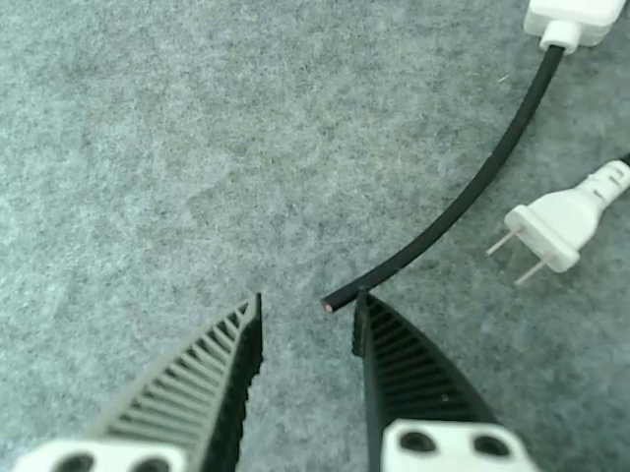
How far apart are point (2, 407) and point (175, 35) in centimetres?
16.8

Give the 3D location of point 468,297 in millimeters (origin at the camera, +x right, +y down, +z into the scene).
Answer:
(51, 21, 148)

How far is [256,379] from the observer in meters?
0.153

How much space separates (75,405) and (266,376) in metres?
0.074

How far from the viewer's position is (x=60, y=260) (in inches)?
7.15

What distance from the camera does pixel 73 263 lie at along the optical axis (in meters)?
0.180

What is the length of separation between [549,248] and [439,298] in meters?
0.037

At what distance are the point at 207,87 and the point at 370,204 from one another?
88mm

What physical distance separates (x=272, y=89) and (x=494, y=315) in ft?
0.397

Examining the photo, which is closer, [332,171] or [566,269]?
[566,269]

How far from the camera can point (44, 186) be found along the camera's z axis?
0.631 ft

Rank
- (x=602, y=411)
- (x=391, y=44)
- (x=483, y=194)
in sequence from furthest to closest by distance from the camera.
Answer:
(x=391, y=44) > (x=483, y=194) > (x=602, y=411)

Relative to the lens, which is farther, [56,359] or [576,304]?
[56,359]

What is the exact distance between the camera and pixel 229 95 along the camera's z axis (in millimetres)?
187

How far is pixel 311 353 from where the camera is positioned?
0.153 m

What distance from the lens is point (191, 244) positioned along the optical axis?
17.2cm

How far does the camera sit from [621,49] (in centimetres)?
16.1

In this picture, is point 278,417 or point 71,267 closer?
point 278,417

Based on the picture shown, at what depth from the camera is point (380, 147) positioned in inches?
6.63

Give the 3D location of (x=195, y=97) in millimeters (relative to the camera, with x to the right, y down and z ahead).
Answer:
(-50, -58, 190)

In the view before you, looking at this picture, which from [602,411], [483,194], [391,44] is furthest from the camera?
[391,44]

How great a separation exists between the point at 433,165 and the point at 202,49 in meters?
0.113

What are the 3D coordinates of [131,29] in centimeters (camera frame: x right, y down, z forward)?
(-8.4, -9.4, 20.6)
